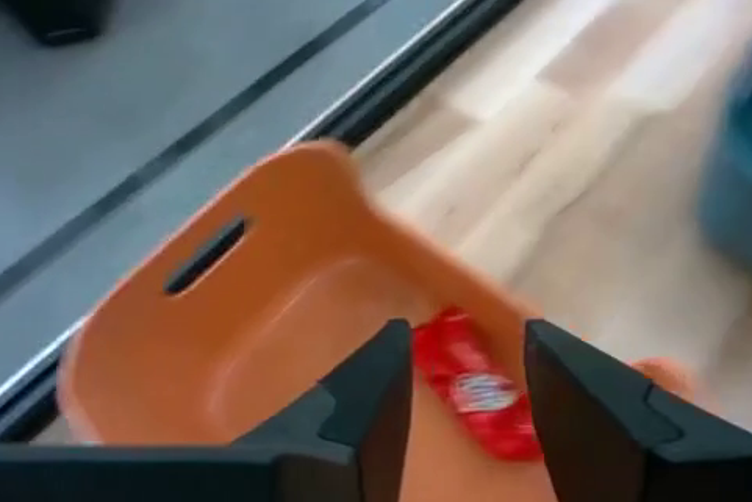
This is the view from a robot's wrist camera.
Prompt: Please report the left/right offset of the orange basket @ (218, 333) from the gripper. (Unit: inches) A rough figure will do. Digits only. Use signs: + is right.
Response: -4

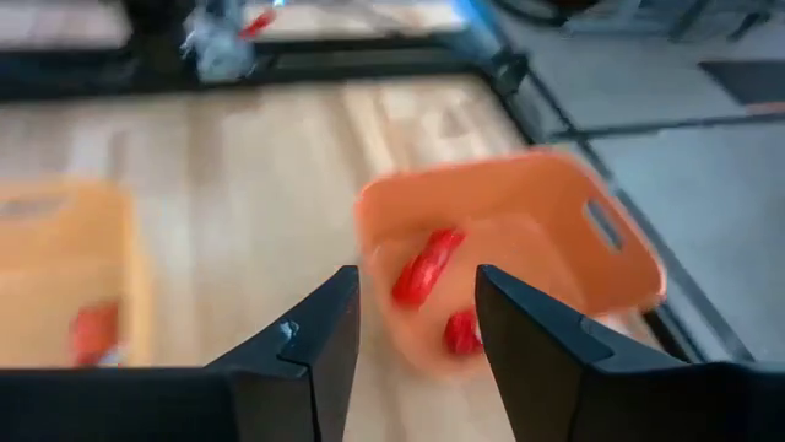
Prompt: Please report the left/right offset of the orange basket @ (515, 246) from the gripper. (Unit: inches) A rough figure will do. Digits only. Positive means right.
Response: 4

